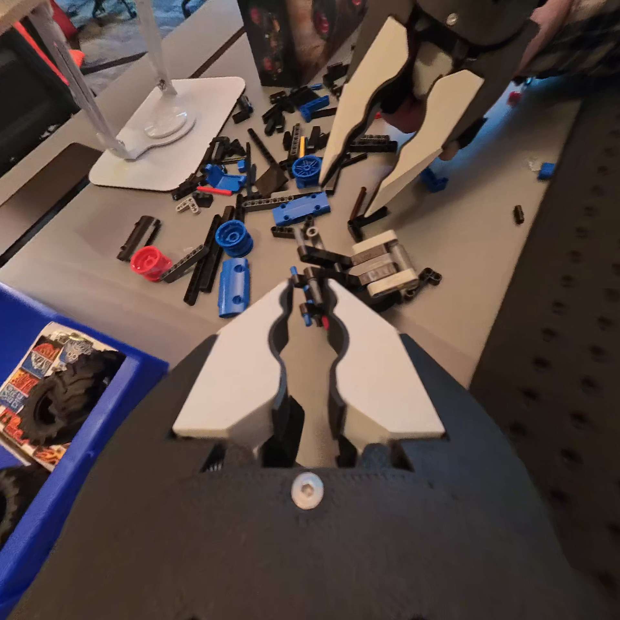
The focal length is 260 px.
distance from camera to the half-built chassis near (376, 268) = 17 centimetres
depth of the surface at (577, 129) = 23 centimetres
distant one of the surface at (545, 118), the surface at (23, 224) = the surface at (23, 224)
foreground pick, the surface at (350, 35) vs the surface at (602, 273) = the surface at (602, 273)
farther target (the surface at (91, 61), the surface at (322, 356)) = the surface at (91, 61)
